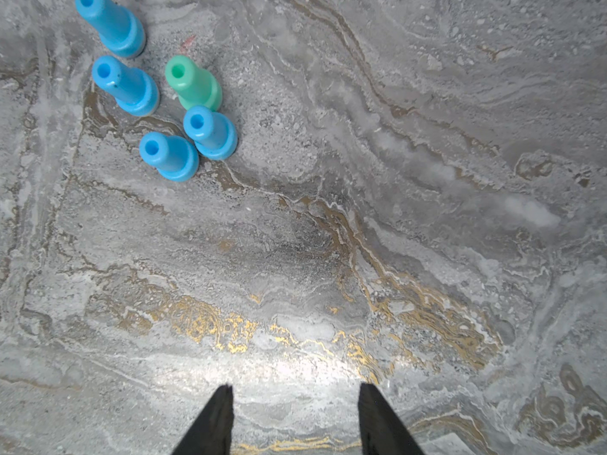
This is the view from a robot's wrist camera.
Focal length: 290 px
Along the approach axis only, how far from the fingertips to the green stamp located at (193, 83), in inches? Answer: Around 5 in.
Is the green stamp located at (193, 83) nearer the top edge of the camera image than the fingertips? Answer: Yes.
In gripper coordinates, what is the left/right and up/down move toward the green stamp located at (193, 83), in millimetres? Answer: Left 59 mm / up 89 mm.
